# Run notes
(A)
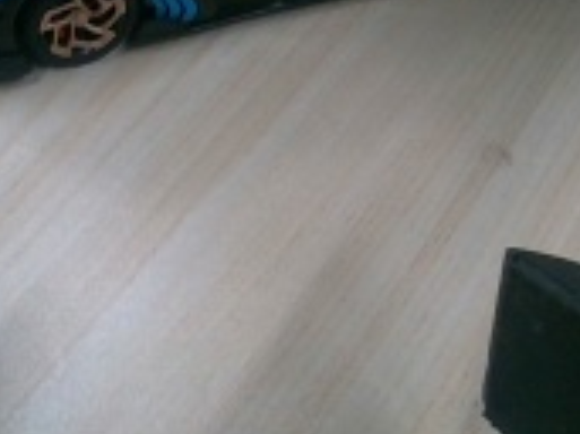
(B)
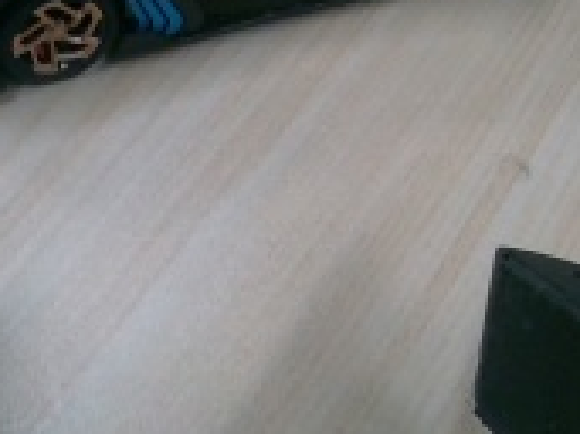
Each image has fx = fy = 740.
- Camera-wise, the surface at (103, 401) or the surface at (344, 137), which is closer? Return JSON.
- {"answer": "surface at (103, 401)"}
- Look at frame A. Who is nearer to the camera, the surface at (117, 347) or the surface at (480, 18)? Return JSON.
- {"answer": "surface at (117, 347)"}
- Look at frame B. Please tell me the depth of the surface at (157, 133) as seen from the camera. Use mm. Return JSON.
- {"answer_mm": 133}
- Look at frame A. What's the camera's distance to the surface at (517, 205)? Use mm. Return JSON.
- {"answer_mm": 152}
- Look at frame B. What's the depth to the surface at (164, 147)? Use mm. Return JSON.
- {"answer_mm": 132}
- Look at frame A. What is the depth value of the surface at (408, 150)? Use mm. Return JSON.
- {"answer_mm": 152}
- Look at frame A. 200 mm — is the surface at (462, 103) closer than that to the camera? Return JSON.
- {"answer": true}
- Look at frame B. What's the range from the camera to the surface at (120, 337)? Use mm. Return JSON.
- {"answer_mm": 112}
